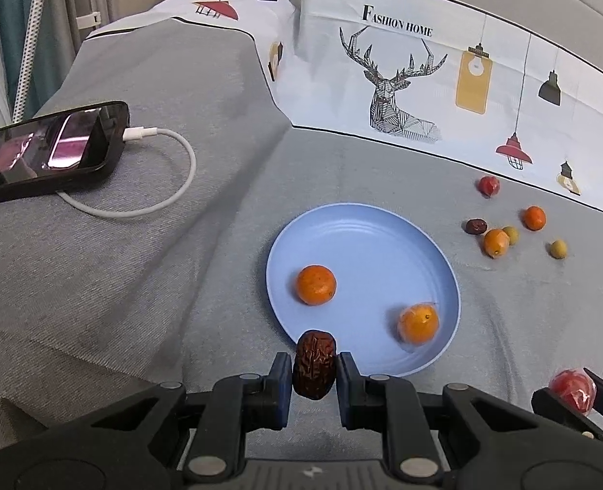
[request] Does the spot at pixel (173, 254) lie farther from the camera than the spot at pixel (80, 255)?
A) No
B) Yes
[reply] B)
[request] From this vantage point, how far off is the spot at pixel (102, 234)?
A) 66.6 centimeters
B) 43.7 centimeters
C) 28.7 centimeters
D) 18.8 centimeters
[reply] D)
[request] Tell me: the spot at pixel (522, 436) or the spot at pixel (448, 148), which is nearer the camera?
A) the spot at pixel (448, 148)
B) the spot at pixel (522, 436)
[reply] B)
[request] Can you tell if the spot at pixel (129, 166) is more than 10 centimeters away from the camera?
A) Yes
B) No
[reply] A)
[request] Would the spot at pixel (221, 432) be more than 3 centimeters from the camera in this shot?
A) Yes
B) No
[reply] A)
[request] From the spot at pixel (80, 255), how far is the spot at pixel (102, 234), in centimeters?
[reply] 1.9 centimeters
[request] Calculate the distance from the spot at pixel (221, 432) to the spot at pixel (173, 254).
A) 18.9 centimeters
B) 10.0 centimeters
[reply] A)
